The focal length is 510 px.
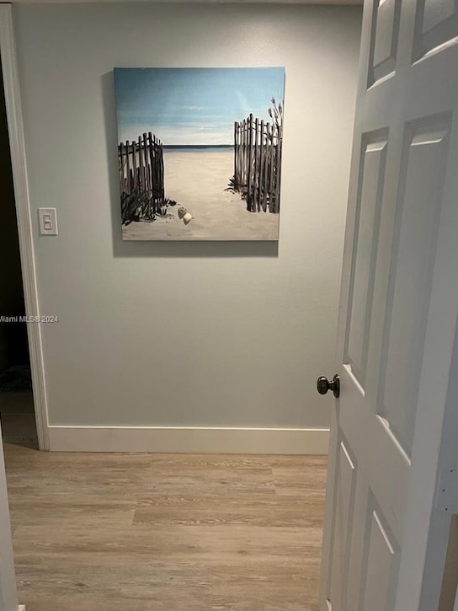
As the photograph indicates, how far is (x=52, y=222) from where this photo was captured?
262 centimetres

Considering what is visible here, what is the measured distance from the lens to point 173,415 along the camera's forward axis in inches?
114

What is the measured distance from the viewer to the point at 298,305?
2.75 metres

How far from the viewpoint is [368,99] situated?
130 centimetres

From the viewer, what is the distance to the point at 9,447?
297 cm

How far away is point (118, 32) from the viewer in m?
2.41

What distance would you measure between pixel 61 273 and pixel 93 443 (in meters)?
1.00

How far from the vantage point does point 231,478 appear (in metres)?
2.70

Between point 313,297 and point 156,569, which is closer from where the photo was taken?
point 156,569

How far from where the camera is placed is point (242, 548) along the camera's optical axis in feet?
7.19

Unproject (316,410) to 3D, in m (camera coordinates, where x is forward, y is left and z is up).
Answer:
(2.89, -0.49, -0.59)

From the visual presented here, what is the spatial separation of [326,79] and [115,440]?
221 cm

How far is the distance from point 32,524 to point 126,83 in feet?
6.89

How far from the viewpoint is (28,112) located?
8.21 feet

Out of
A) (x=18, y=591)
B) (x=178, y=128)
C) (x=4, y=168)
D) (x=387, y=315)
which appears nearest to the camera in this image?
(x=387, y=315)

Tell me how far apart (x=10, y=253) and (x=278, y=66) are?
9.27 feet

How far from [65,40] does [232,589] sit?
2513mm

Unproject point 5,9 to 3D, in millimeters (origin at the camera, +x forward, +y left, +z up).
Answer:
(2353, 1019, 1345)

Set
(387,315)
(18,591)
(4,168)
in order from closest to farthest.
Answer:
(387,315) → (18,591) → (4,168)

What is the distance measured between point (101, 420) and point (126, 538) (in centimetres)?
82

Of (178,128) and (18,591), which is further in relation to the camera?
(178,128)

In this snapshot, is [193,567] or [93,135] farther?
[93,135]

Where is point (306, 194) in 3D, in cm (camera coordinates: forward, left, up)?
(261, -39, 56)
